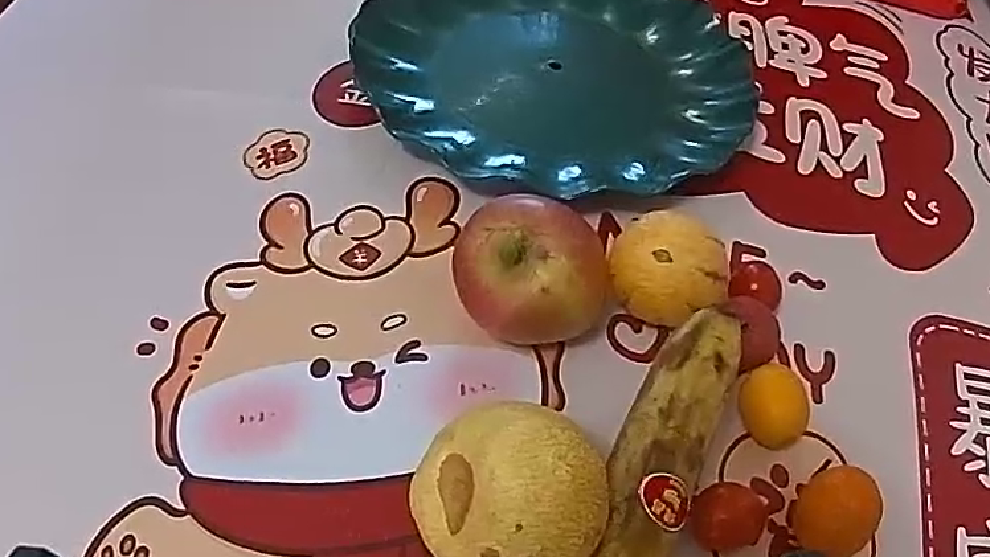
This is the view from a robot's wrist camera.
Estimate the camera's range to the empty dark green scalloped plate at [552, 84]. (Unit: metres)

0.457 m.

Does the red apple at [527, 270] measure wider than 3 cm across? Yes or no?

Yes.

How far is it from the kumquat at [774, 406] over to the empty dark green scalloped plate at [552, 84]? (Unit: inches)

9.2 in

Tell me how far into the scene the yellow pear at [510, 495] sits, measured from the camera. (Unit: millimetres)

Roughly 254 mm.

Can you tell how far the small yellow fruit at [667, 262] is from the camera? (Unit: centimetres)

Approximately 33.3 cm.

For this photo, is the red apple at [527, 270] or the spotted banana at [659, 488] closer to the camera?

The spotted banana is nearer.

